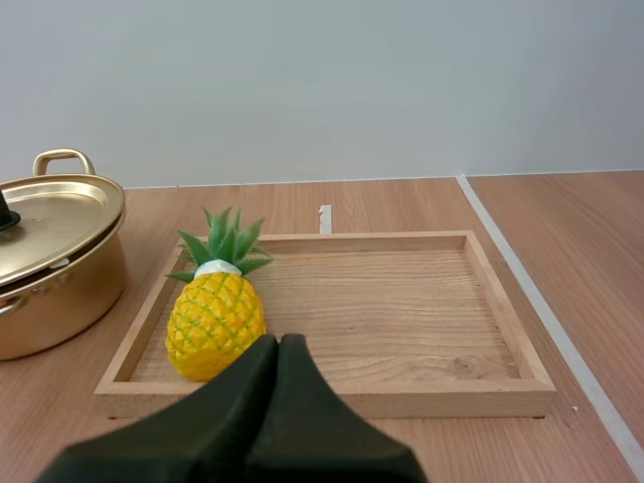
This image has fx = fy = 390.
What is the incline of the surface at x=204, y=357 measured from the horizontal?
75°
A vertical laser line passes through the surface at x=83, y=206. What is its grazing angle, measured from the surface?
82°
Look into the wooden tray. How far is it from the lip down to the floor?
16 millimeters
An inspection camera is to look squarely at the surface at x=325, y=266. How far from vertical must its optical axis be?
1°
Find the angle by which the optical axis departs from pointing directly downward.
55°
